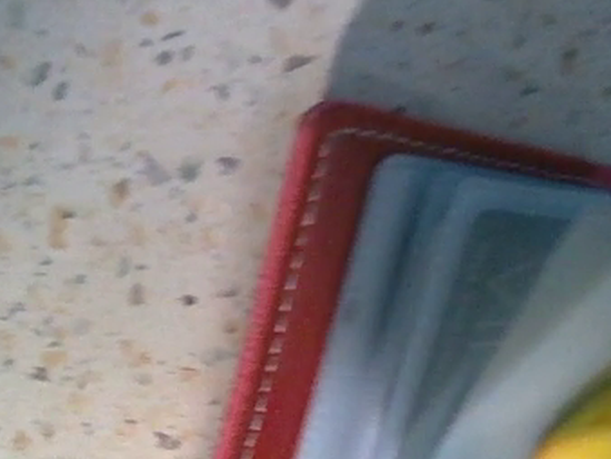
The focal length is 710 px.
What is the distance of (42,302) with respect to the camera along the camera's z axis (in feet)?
0.266

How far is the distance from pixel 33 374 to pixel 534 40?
0.274ft

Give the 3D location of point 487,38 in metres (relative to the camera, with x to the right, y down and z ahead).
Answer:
(0.026, -0.027, 0.102)

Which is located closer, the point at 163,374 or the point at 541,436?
the point at 163,374

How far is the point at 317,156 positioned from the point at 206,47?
0.018m

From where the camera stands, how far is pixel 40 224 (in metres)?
0.078

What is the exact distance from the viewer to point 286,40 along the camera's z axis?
8.7 cm

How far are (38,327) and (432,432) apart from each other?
6.1 centimetres

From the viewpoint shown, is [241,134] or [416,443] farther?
[416,443]

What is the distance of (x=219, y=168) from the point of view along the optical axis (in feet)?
0.286

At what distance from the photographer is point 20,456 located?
85mm

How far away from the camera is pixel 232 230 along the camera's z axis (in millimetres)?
91

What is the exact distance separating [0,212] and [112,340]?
21 millimetres

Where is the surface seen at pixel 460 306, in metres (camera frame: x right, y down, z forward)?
(0.023, 0.011, 0.102)

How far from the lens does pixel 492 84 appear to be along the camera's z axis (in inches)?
4.13

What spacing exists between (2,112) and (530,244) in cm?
7.4

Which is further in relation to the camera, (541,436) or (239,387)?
(541,436)

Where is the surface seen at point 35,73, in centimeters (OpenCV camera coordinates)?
(-2.7, -1.6, 7.4)

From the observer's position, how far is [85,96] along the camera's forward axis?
77 millimetres

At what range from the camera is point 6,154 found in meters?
0.075
